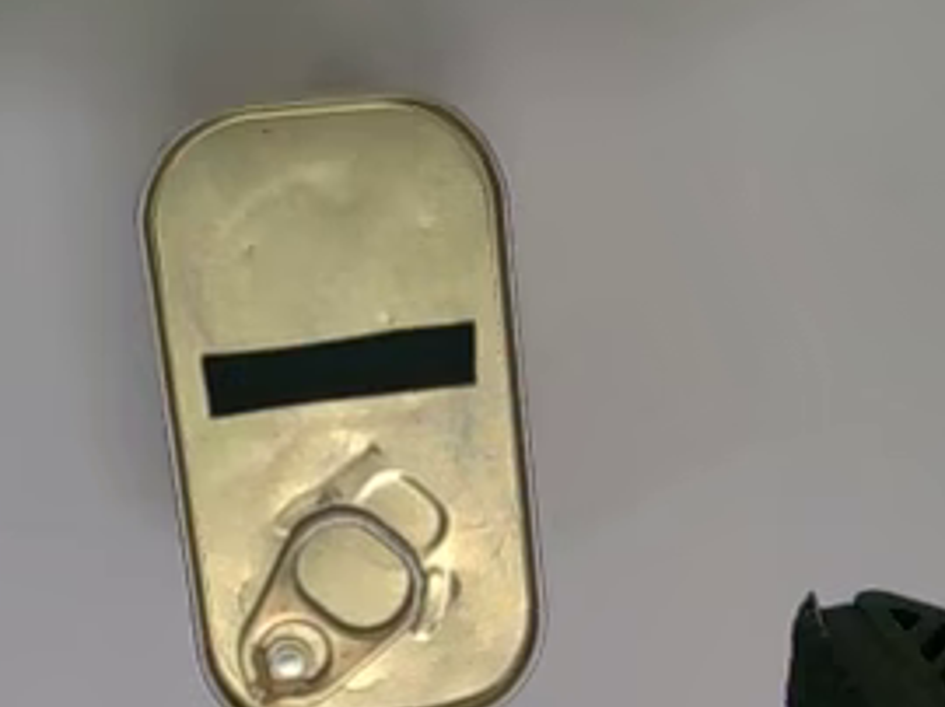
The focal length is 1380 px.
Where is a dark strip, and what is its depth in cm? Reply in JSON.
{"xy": [418, 358], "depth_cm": 21.7}
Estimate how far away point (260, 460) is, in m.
0.22
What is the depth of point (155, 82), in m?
0.25
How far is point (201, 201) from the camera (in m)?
0.21
